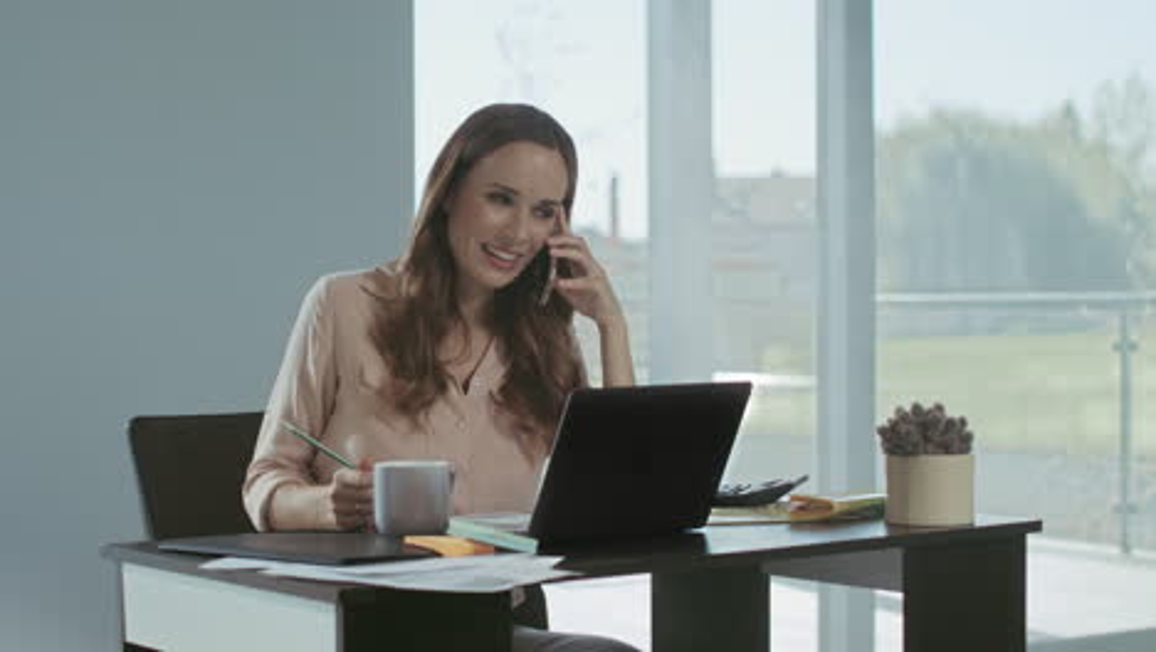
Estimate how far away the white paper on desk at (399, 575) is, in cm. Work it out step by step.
Endpoints: (261, 573), (561, 561)
Physical size ≈ 30.9 cm
Size in pixels = √((561 - 261)² + (573 - 561)²) = 300 px
Focal length ≈ 1680 px
Depth = focal length × physical size / size in pixels = 1680 × 30.9 / 300 = 173.0 cm
